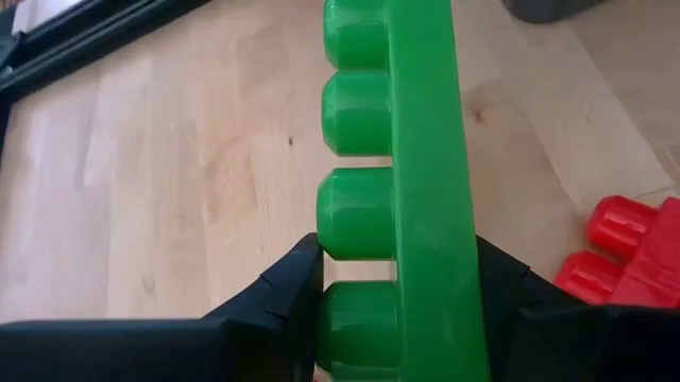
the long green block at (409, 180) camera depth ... 8.2 cm
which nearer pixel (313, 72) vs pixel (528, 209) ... pixel (528, 209)
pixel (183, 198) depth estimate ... 27.3 cm
